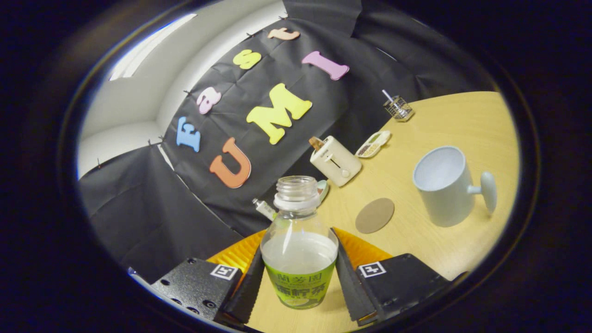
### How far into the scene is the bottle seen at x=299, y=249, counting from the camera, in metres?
0.084

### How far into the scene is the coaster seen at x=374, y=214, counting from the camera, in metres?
0.294

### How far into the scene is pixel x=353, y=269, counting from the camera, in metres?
0.063

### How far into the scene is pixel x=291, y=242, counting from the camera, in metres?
0.087

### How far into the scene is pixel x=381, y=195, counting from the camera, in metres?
0.331

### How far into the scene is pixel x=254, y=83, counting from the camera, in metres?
0.755

